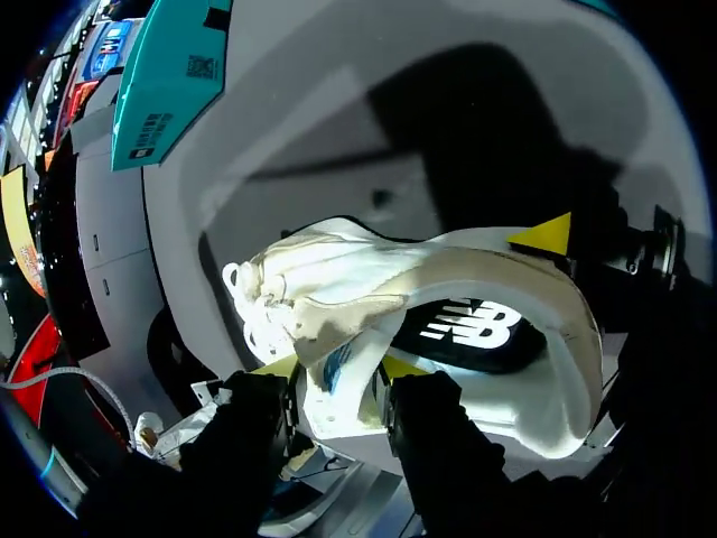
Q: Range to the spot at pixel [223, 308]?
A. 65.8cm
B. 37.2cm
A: B
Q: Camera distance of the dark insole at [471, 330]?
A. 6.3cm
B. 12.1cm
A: B
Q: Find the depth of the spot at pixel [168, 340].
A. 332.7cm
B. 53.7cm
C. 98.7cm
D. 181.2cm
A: D
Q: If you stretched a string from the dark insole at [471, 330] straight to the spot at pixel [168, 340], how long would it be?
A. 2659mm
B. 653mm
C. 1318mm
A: A
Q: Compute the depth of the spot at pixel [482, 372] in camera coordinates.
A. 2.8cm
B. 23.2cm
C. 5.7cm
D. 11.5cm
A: D
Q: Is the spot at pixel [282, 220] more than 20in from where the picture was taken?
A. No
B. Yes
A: A
